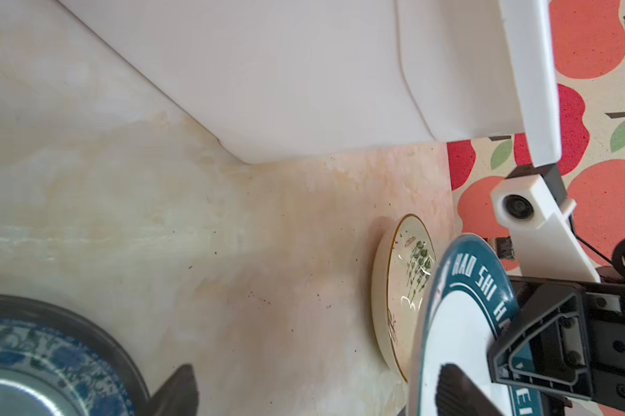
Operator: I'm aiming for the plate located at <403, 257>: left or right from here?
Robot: Easy: right.
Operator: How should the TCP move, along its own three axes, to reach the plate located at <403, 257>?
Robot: Shift 108 mm to the right, 192 mm down and 294 mm forward.
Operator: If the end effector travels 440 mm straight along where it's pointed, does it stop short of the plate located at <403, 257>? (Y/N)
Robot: N.
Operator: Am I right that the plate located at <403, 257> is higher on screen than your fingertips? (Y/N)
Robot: Y.
